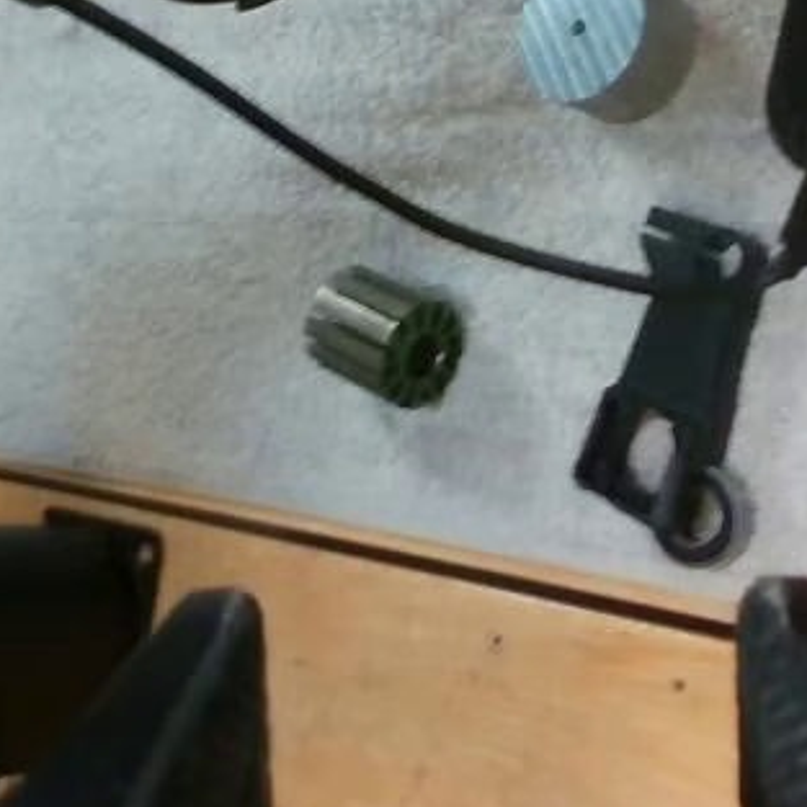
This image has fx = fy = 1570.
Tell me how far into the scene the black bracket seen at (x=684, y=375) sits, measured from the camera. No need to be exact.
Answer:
18 in
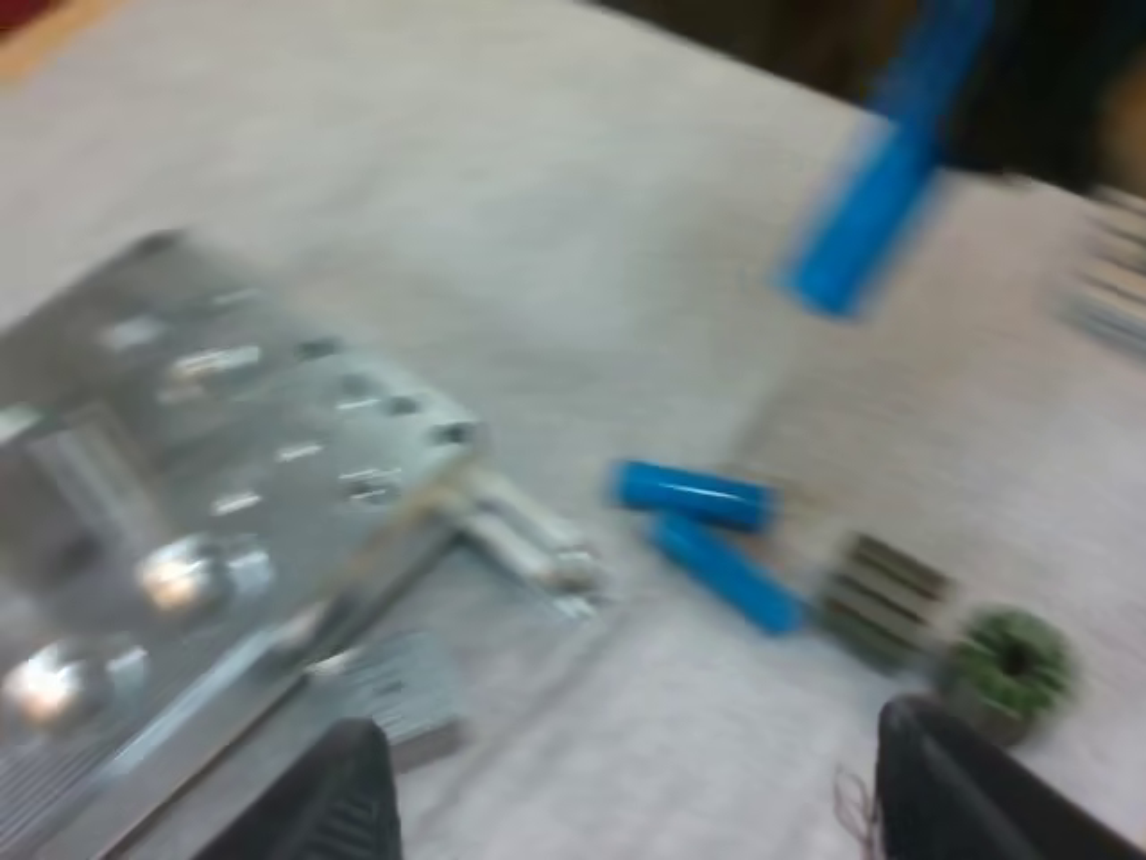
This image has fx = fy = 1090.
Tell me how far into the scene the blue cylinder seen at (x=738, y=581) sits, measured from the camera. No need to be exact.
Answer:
17 in
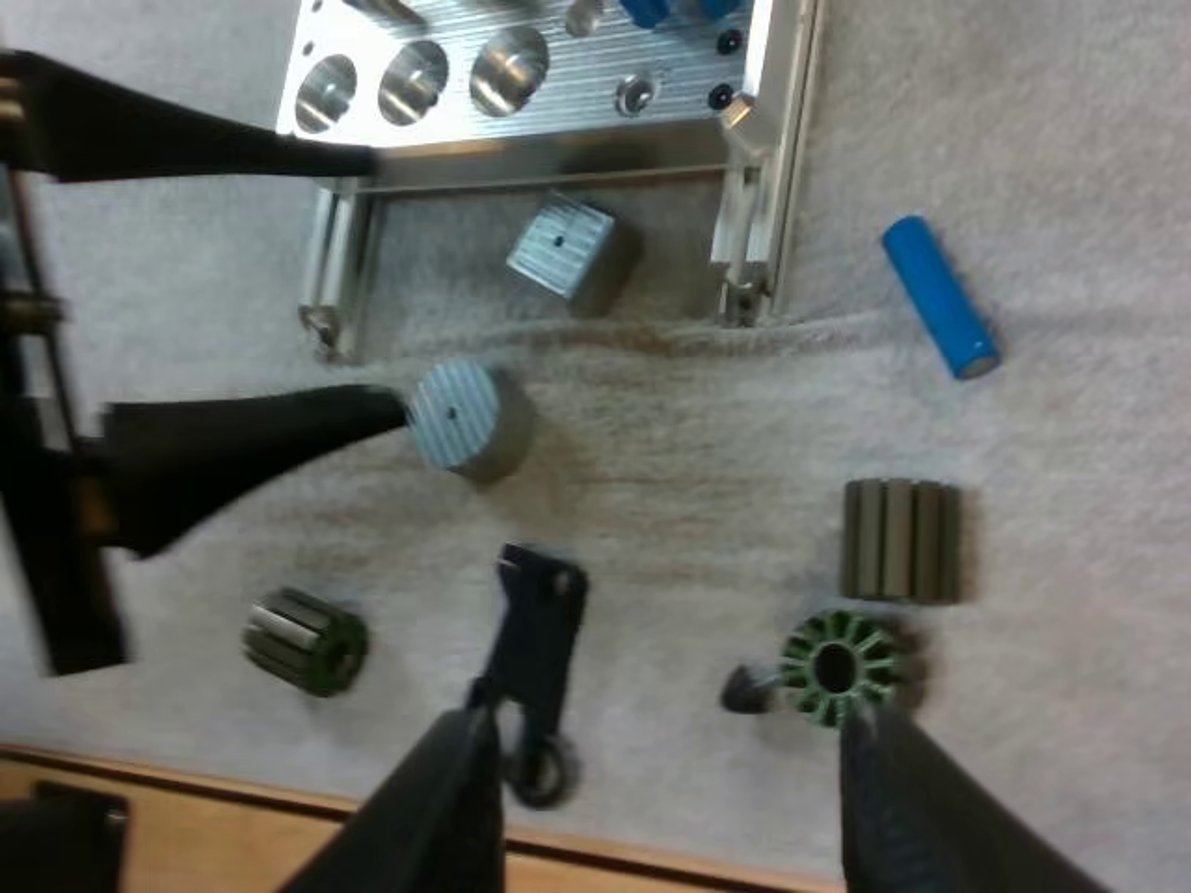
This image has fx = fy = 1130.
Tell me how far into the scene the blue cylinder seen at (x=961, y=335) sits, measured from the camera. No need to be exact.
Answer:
16 in
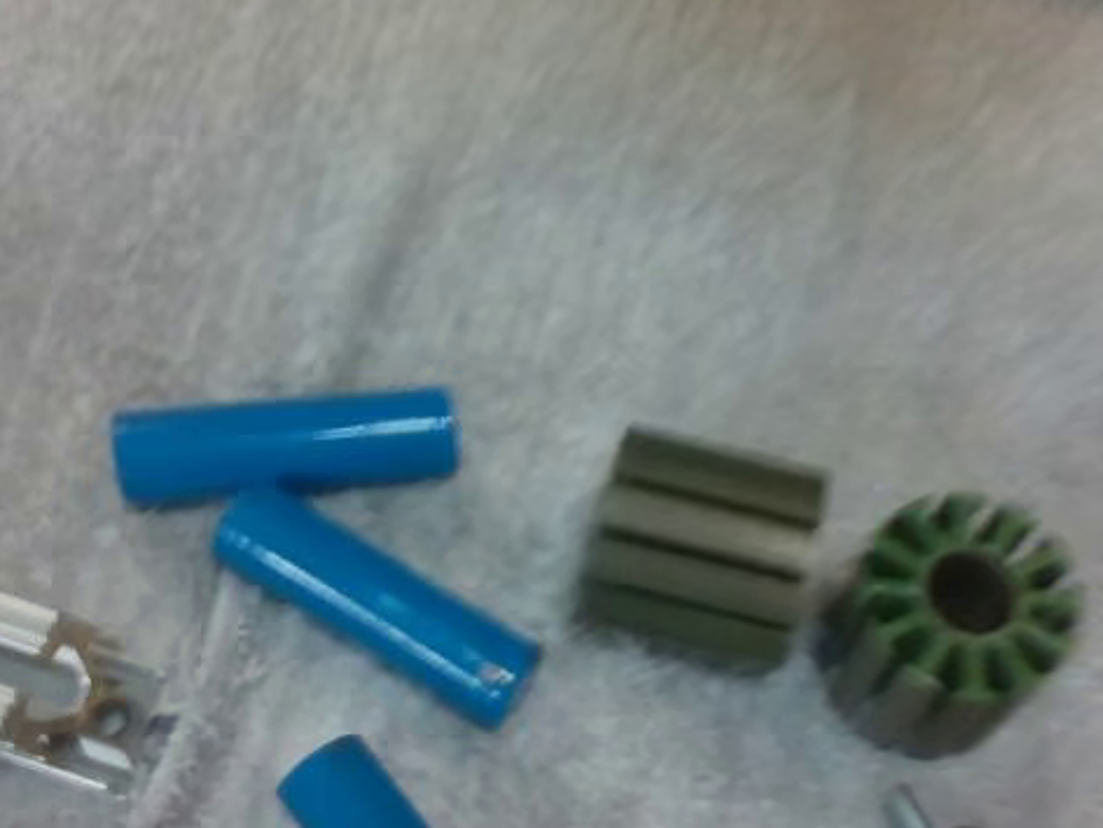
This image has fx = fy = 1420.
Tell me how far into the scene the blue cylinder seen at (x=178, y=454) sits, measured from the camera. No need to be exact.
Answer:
11 in
